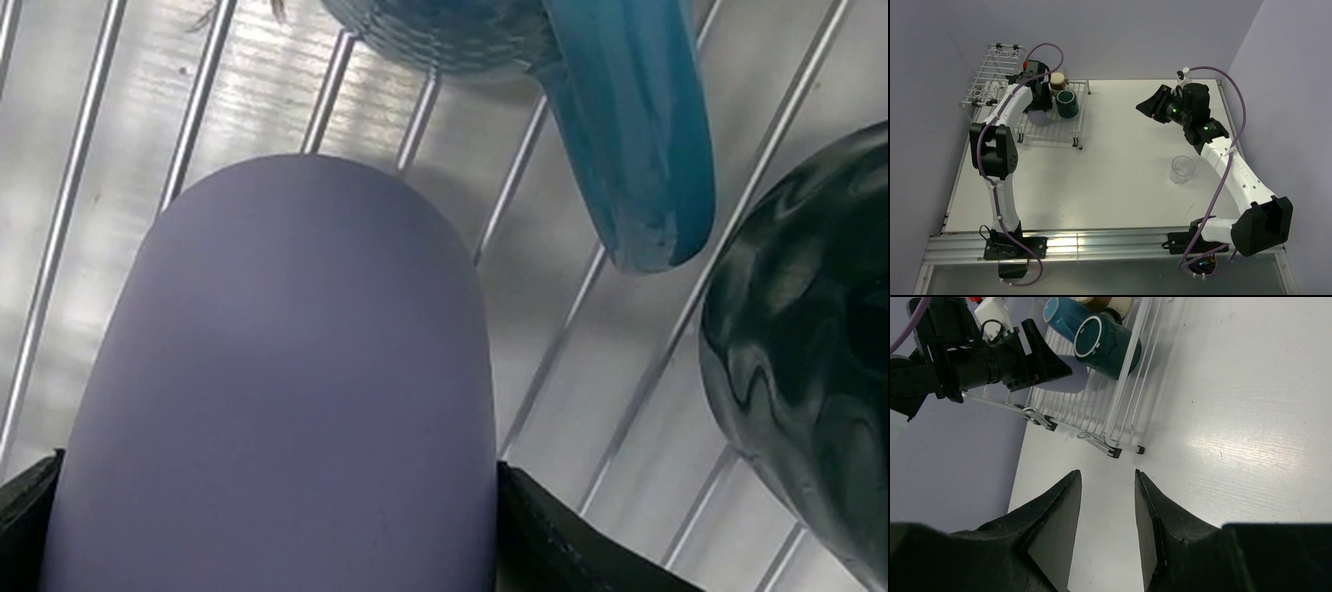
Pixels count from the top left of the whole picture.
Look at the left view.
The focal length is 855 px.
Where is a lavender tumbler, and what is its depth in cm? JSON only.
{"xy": [260, 506], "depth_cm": 10.1}
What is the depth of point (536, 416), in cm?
24.4
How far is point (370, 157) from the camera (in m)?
0.229
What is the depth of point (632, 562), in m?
0.099
